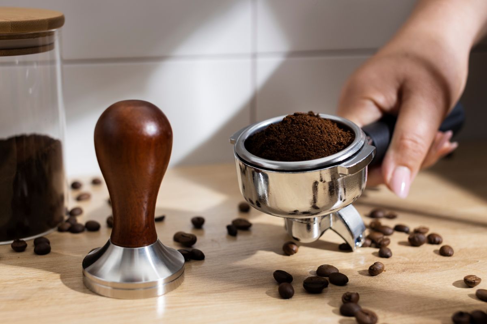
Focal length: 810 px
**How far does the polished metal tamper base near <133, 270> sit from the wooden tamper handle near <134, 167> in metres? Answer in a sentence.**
The distance is about 0.06 metres.

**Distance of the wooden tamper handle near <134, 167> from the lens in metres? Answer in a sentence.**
I'd estimate 0.42 metres.

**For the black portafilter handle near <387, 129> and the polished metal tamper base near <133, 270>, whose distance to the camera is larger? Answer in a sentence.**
The black portafilter handle is more distant.

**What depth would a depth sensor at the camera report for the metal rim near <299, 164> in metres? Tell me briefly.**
Estimated at 0.42 metres.

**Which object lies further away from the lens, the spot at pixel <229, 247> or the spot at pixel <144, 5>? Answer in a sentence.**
That's the spot at pixel <144, 5>.

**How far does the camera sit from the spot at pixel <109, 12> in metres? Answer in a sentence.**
The spot at pixel <109, 12> sits about 0.63 metres away.

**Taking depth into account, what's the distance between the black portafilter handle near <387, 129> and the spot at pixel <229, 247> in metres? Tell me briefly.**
Approximately 0.14 metres.

